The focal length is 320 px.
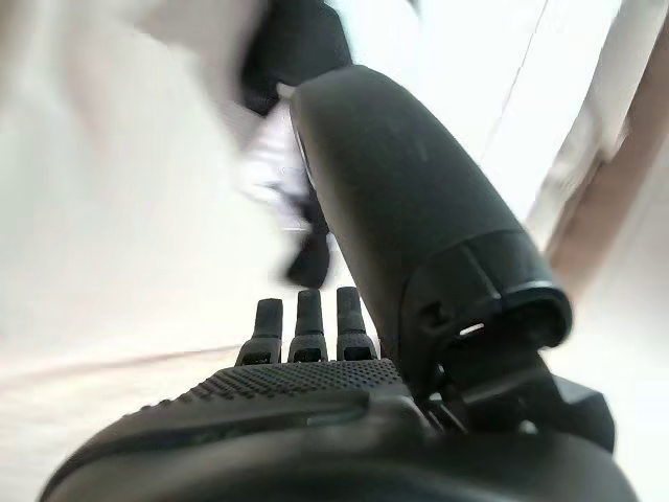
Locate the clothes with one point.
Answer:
(289, 47)

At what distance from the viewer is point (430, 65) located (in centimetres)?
40.4

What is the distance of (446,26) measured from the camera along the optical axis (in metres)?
0.387

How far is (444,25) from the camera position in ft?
1.264

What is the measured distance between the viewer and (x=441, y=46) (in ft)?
1.306
